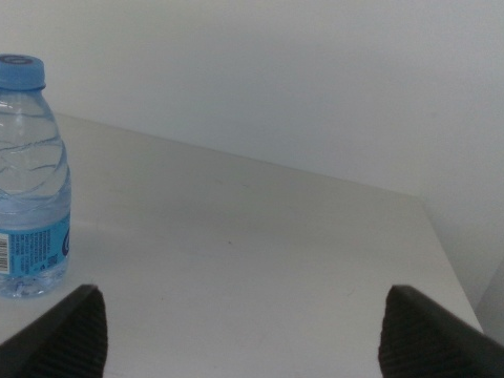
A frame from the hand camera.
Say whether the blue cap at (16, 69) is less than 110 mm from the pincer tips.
No
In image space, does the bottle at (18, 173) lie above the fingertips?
Yes
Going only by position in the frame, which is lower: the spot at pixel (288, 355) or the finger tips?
The spot at pixel (288, 355)
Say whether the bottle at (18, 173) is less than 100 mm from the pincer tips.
No
